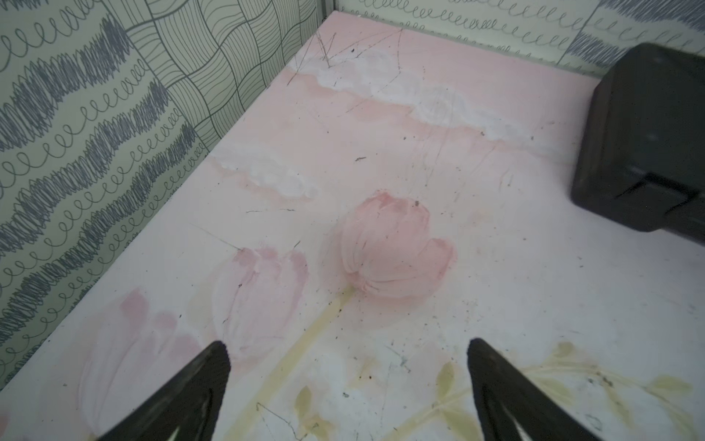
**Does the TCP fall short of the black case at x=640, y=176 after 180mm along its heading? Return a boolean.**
false

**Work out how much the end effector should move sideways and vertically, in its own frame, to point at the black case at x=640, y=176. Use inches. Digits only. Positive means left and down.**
-9.3, -0.9

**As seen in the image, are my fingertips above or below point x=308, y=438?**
above

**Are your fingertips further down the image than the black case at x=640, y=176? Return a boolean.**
true

